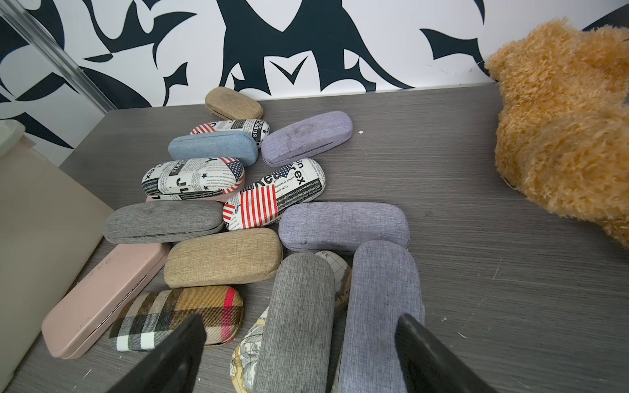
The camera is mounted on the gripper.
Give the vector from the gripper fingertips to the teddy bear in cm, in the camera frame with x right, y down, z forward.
(18.0, -9.1, 5.8)
